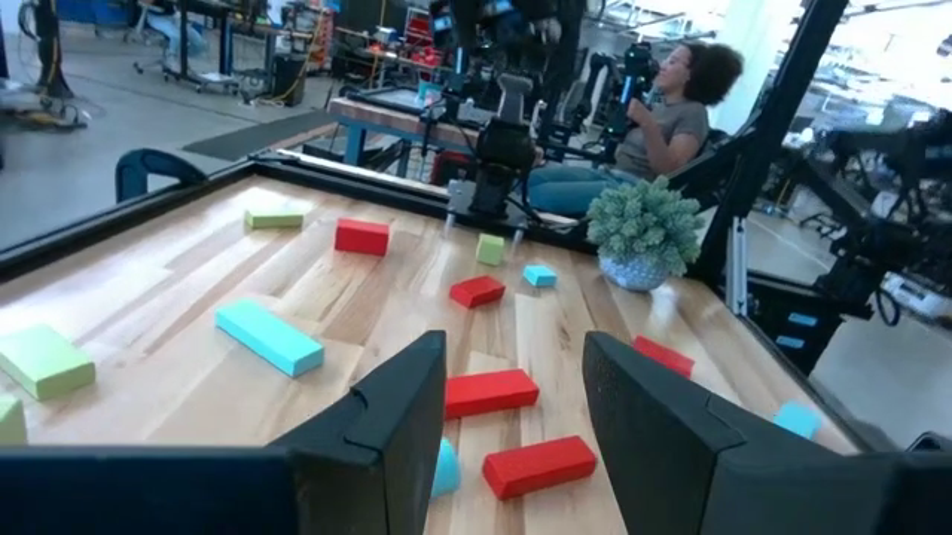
Input: Shift the hand to face the red block @ x=551, y=462: how much over and up or down?
Output: right: 3.5 cm, down: 16.4 cm
Input: fingers to the small light blue cube @ x=795, y=418 how far
Output: 42.7 cm
Input: Point the gripper at the yellow-green block @ x=51, y=369: going by the camera picture, up or down?
Output: down
Input: how far till the fingertips are even with the red block @ x=551, y=462
Output: 15.1 cm
Input: Along the approach axis, how far is the yellow-green block @ x=51, y=369 ahead of the jaws?
Output: 14.8 cm
Input: The yellow-green block @ x=51, y=369, relative to the gripper: left side or right side?
Output: left
